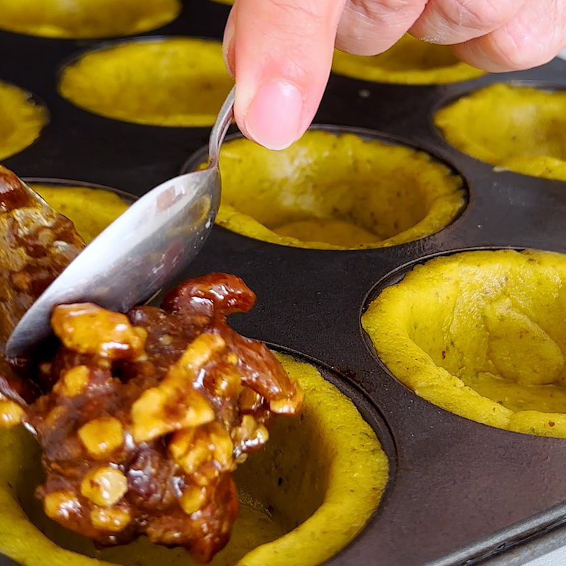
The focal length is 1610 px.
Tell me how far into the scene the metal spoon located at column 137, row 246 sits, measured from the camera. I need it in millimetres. Approx. 255 millimetres.
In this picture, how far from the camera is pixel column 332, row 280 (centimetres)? Approx. 29.8 centimetres.
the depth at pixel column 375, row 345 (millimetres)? Approx. 281 millimetres.
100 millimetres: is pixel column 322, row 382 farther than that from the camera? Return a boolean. True
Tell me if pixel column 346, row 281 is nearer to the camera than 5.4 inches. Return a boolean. False
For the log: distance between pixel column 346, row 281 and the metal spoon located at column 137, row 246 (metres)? Approx. 0.055 metres.
